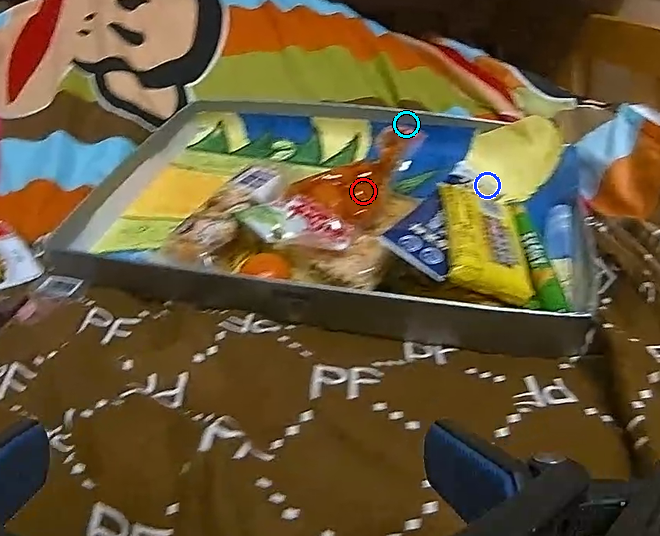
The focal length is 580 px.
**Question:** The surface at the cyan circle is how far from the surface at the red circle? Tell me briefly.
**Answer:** Estimated: 6.4 inches.

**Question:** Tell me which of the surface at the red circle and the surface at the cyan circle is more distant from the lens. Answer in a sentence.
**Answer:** The surface at the cyan circle is the farther one.

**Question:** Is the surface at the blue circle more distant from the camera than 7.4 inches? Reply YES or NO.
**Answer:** YES

